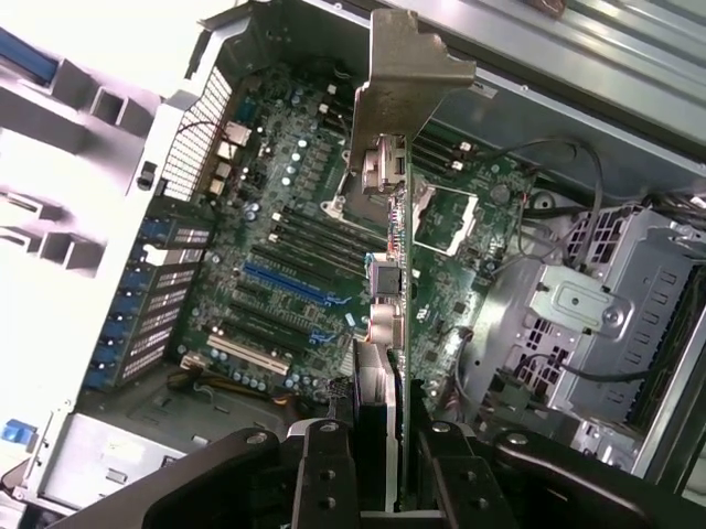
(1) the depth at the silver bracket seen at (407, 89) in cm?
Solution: 10.4 centimetres
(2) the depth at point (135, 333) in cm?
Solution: 34.7 centimetres
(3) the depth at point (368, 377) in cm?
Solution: 13.0 centimetres
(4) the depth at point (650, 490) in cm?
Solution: 8.1 centimetres
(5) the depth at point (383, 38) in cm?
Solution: 10.1 centimetres
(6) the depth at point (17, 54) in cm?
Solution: 36.8 centimetres
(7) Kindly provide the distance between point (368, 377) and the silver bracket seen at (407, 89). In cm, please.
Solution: 8.0 centimetres
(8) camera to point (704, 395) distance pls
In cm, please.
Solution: 31.5 centimetres
